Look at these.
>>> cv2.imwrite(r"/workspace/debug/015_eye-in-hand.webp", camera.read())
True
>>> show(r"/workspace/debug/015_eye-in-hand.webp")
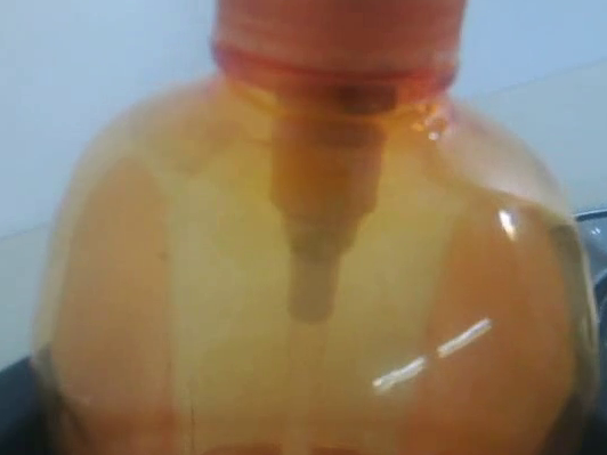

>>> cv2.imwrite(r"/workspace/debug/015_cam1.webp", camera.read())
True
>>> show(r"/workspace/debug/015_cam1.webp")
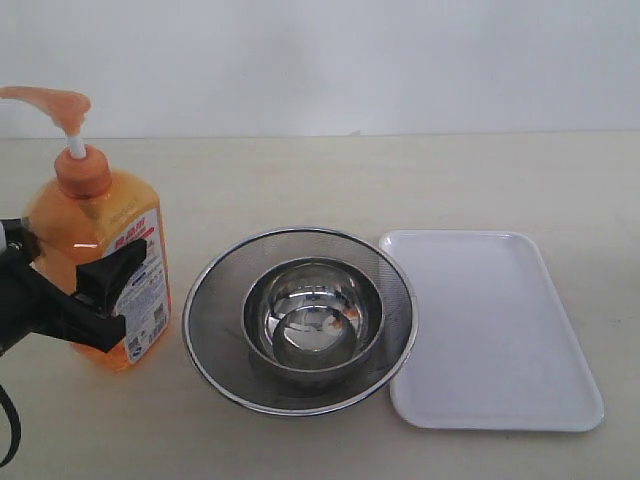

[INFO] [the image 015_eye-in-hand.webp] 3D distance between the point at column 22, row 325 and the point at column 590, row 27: 664 millimetres
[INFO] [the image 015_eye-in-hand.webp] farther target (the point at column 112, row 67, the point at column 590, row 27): the point at column 590, row 27
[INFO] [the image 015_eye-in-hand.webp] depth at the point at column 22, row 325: 396 millimetres
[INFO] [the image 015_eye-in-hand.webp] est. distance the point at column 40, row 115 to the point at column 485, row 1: 446 millimetres
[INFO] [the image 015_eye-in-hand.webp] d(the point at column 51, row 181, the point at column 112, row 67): 111 millimetres
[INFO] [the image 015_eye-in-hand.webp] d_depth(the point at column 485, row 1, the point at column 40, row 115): 125 millimetres
